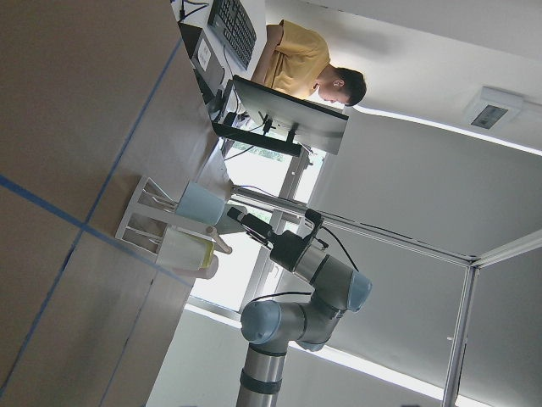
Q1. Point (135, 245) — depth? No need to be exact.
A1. Point (135, 245) sits about 32in away.

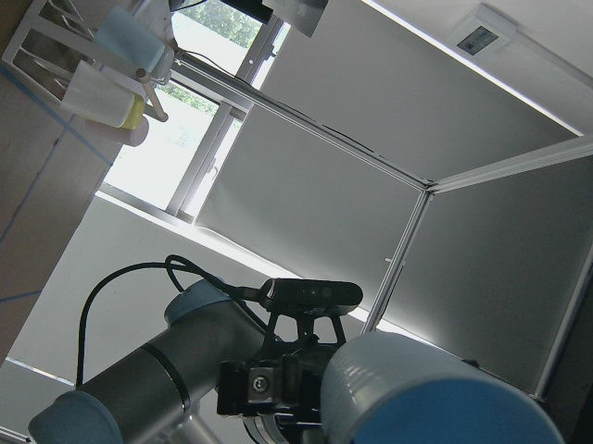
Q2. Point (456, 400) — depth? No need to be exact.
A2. Point (456, 400) sits about 8in away.

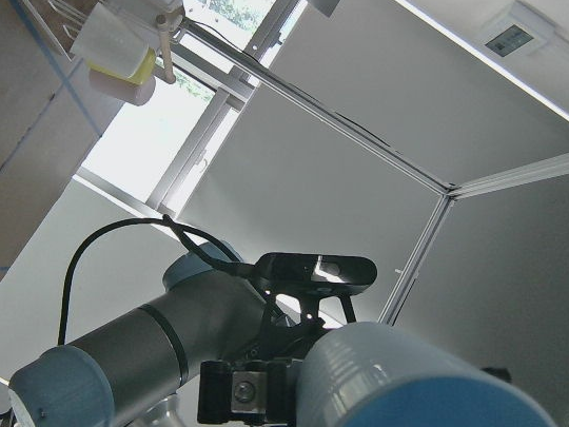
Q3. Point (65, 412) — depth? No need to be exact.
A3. Point (65, 412) sits about 14in away.

